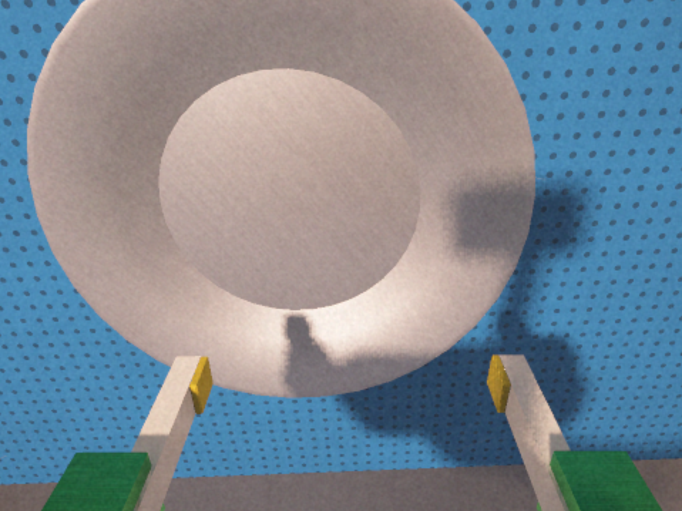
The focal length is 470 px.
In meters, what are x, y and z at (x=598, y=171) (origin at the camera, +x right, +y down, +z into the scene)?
(0.117, -0.038, 0.210)

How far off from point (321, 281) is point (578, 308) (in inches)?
5.48

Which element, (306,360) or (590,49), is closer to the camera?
(590,49)

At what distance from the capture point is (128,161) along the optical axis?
19.9 cm

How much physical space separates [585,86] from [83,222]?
22.1cm

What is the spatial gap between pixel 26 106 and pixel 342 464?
0.270 metres

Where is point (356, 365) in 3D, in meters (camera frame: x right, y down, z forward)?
(0.008, 0.058, 0.245)

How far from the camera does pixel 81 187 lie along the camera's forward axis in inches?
7.75

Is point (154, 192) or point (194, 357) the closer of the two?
point (194, 357)

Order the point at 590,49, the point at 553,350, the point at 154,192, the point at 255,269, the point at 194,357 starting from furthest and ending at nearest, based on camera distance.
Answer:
the point at 553,350
the point at 255,269
the point at 154,192
the point at 590,49
the point at 194,357

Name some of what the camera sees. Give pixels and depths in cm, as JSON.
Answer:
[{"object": "plate", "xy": [282, 175], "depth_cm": 20.7}]

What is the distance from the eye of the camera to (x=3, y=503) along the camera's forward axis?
1.107ft

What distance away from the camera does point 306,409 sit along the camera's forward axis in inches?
11.31

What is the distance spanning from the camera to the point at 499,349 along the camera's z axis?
0.863ft

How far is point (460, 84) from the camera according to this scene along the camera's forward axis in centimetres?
17.5

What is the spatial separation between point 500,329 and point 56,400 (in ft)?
0.869

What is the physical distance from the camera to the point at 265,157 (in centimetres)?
20.2

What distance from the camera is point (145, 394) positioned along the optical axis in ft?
0.922
